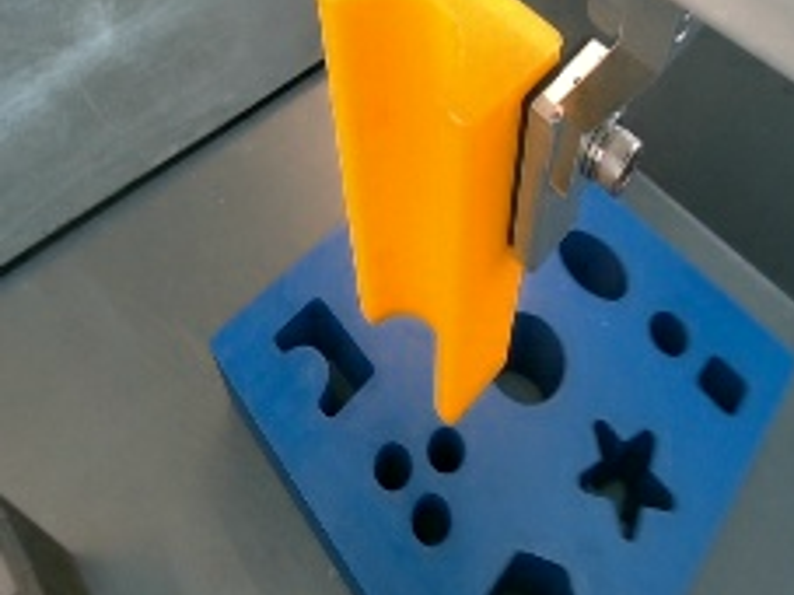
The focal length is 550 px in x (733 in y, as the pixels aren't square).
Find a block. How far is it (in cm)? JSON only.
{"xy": [543, 547], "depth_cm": 24.6}
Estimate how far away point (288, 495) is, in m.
0.303
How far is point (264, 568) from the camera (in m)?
0.284
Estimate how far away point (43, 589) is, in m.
0.226
